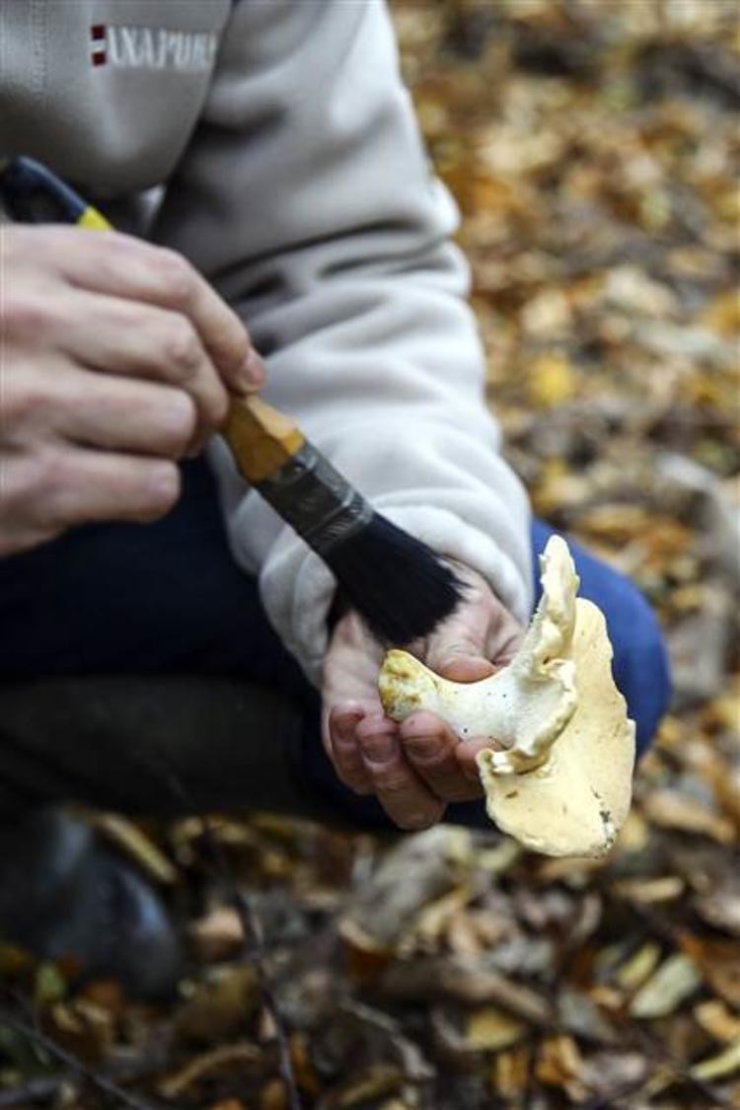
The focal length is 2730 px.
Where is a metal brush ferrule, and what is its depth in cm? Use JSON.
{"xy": [315, 499], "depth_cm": 94.5}
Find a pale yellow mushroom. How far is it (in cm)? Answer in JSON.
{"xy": [541, 722], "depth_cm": 81.5}
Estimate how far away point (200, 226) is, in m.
1.08
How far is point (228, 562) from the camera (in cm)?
107.8
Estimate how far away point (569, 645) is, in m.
0.82
